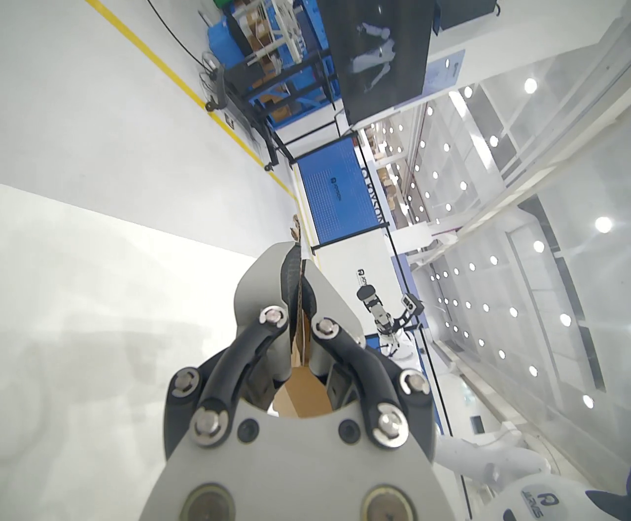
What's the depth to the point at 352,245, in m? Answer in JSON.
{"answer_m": 3.490}
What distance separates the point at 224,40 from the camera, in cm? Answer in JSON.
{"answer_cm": 214.9}
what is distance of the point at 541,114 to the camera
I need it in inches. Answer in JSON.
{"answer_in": 110.3}
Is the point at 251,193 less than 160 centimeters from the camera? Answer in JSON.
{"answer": false}
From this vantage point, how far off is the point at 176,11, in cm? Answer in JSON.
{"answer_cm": 177.3}
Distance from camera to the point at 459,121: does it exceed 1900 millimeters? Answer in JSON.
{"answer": true}
